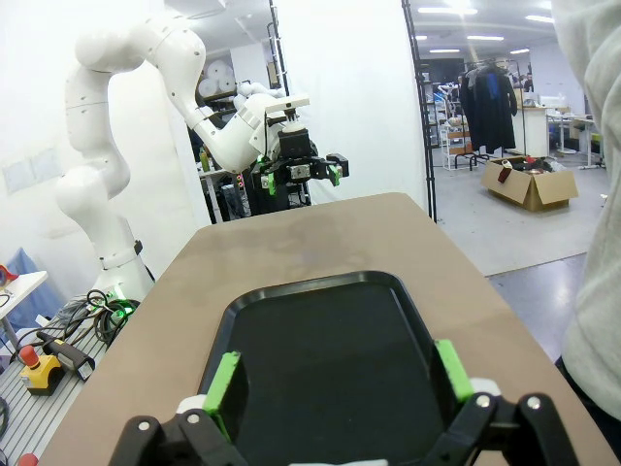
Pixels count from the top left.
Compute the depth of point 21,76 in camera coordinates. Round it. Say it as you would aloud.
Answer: one hundred fifty-seven centimetres
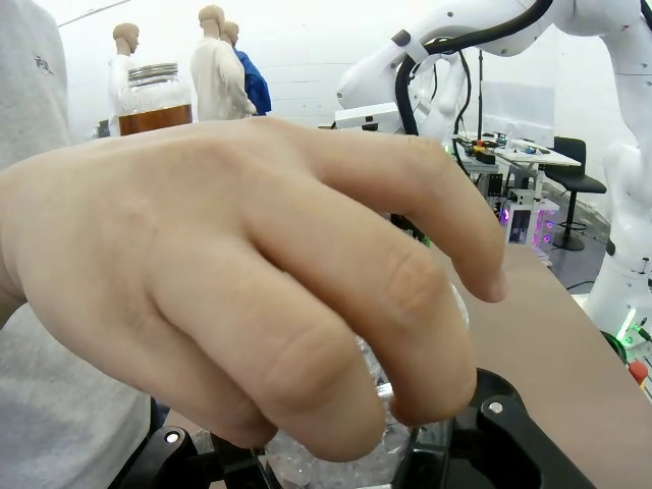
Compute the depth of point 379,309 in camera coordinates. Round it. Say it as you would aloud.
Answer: seven centimetres
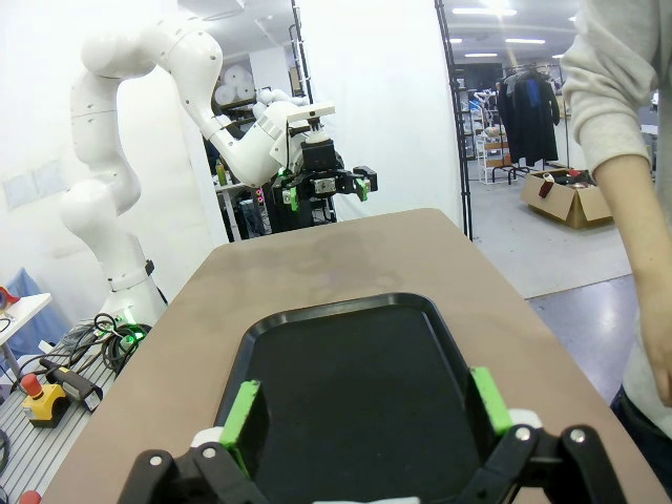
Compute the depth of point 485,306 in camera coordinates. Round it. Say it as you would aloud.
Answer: forty-six centimetres
